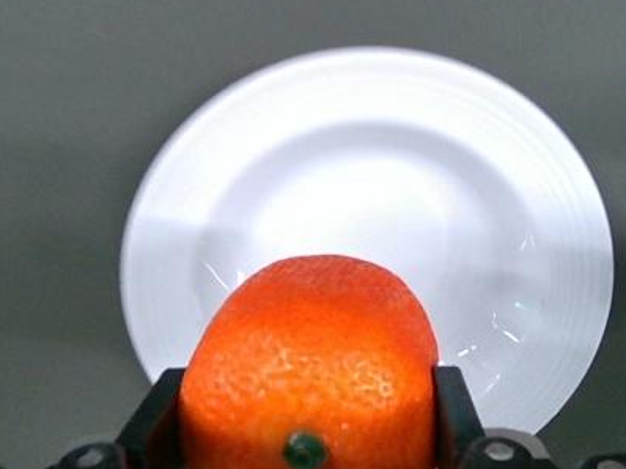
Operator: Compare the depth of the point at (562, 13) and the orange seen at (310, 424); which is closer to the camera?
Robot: The orange seen at (310, 424) is the nearer one.
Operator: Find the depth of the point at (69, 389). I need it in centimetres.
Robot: The point at (69, 389) sits about 34.4 cm away.
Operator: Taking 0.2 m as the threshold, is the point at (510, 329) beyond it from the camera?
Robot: yes
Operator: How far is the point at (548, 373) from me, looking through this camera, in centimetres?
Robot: 30.5 cm.
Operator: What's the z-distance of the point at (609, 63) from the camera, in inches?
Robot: About 10.7 in.
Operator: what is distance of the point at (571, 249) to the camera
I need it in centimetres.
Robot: About 28.0 cm.
